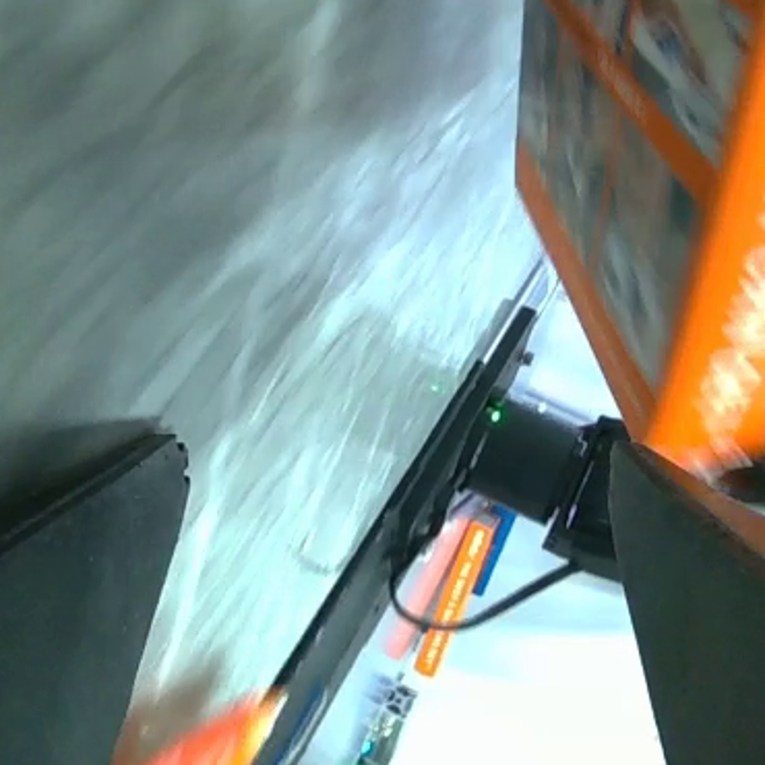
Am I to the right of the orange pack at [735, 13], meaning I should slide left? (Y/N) N.
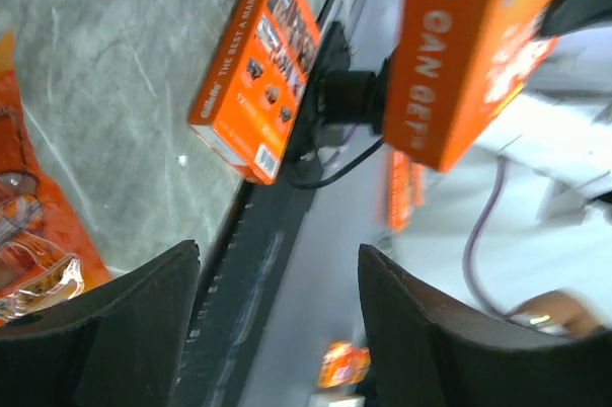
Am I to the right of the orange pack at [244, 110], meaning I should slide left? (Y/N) Y.
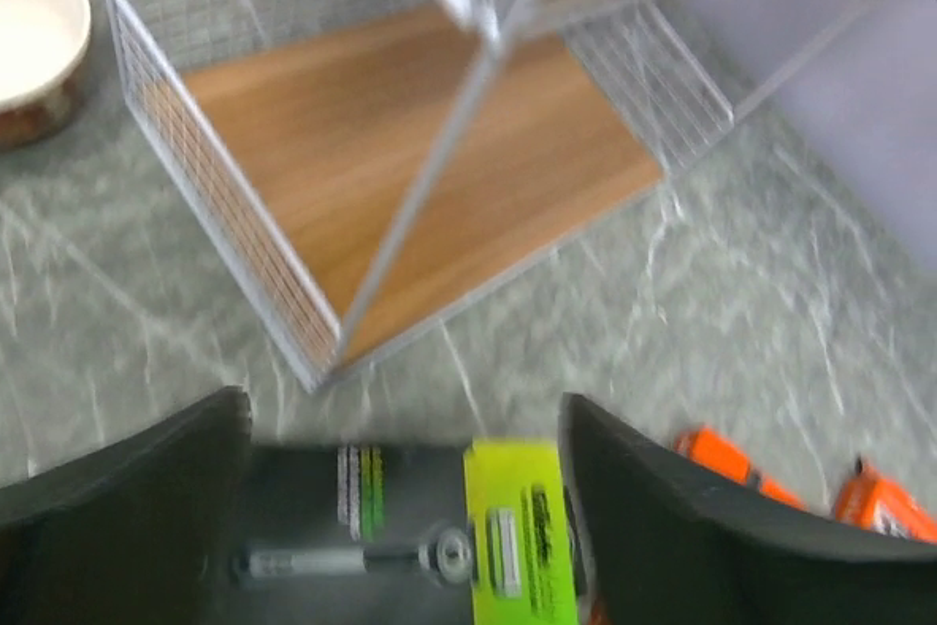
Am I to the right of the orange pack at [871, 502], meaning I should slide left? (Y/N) N.
